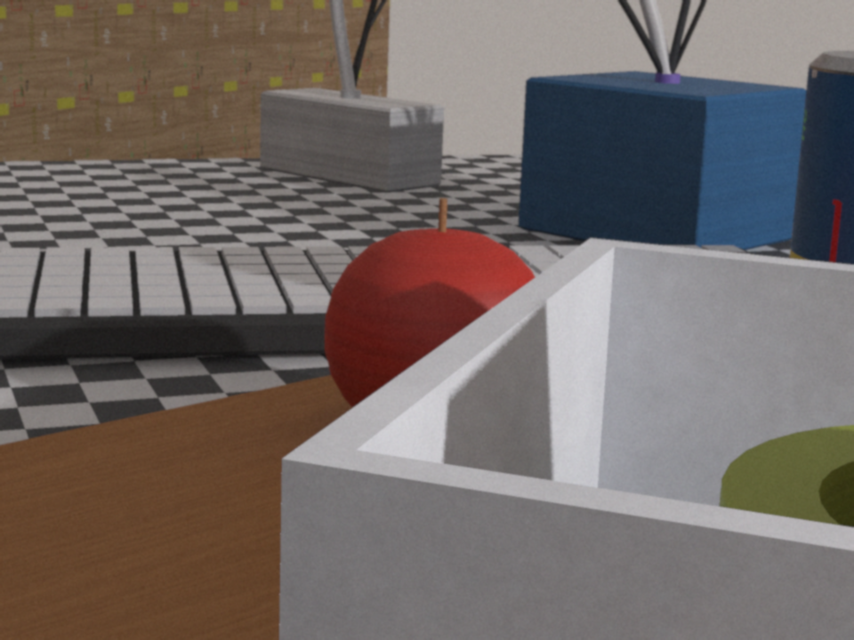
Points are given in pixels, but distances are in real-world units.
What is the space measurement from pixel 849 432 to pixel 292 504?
0.152 metres

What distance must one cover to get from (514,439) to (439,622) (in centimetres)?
10.3

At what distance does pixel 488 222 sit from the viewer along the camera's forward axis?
858 mm

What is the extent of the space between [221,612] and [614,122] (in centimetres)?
49.5

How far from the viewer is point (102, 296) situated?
568 millimetres

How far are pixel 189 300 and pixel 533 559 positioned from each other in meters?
0.377

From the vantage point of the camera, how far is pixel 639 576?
0.693ft

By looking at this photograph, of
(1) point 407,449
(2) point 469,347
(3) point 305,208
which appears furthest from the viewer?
(3) point 305,208

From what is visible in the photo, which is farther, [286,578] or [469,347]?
[469,347]

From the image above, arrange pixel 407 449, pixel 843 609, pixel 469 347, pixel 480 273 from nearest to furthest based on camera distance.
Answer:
1. pixel 843 609
2. pixel 407 449
3. pixel 469 347
4. pixel 480 273

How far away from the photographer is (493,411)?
0.304 metres

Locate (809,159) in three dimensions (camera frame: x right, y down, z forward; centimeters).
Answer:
(12.5, -5.2, 48.6)

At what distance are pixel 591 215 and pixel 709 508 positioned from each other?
23.58 inches

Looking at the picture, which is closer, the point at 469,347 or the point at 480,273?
the point at 469,347

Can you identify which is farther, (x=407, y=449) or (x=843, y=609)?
(x=407, y=449)

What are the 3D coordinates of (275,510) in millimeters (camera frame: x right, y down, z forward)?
(-41, 52, 407)

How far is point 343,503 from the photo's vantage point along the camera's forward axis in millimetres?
225

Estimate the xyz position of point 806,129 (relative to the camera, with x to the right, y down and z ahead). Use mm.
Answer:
(125, -63, 490)

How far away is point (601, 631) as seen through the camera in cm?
21.5

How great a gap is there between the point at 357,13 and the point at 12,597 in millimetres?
5291

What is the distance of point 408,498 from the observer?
0.221m

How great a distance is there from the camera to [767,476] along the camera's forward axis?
0.299 metres

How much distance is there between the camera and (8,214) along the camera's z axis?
0.826m
